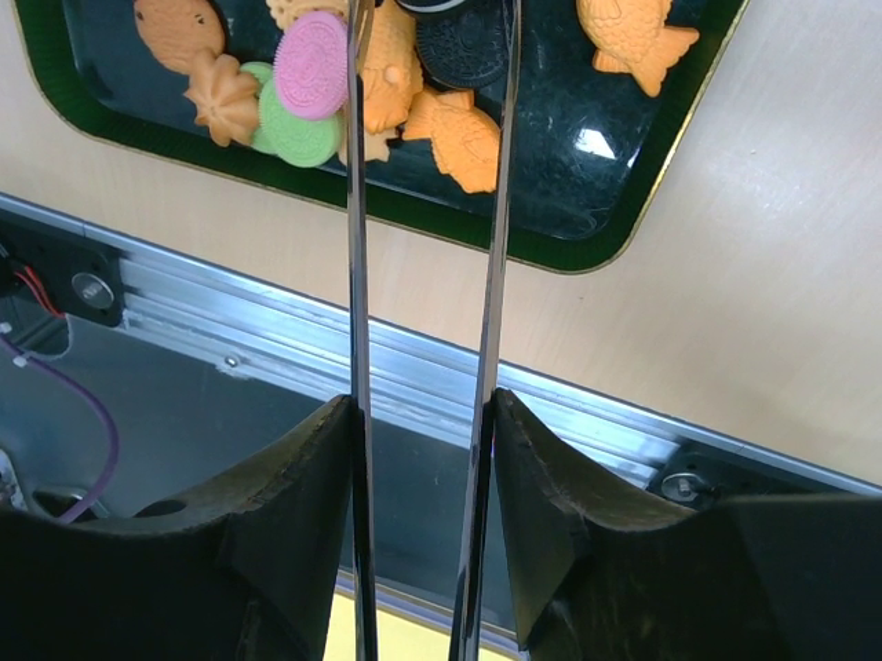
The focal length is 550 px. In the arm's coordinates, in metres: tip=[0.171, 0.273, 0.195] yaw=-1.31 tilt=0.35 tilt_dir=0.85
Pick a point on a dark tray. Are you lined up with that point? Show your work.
Dark tray: pixel (596, 141)
Spot straight below the gripper: (495, 197)
Offset right in the image ~ 0.048 m
Offset up in the image ~ 0.031 m
Image right, in the arm's axes = (cos(yaw), sin(yaw)) = (cos(-1.31), sin(-1.31)) = (0.258, -0.966)
Image up, in the arm's axes = (-sin(yaw), cos(yaw)) = (0.966, 0.258)
Move = offset right * image right + offset up * image up = 0.048 * (0.258, -0.966) + 0.031 * (0.966, 0.258) = (0.042, -0.038) m
Target = tip + move = (0.171, 0.273) + (0.042, -0.038) = (0.213, 0.235) m
Distance to move = sqrt(0.042**2 + (-0.038)**2) = 0.057 m
Lined up (within 0.02 m)? 0.057 >= 0.02, so no
